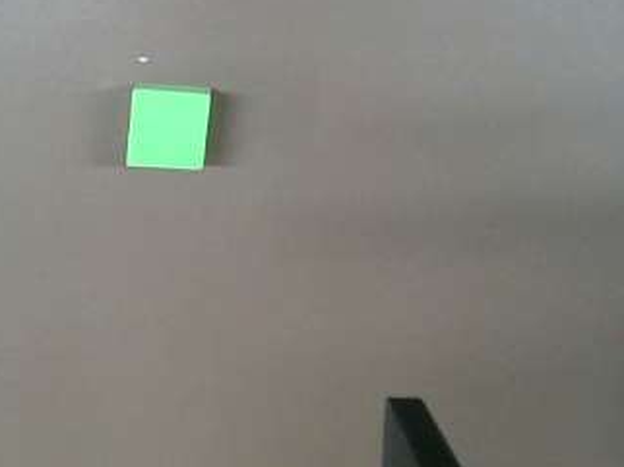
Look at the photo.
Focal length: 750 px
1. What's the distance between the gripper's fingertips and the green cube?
16.6 inches in a straight line.
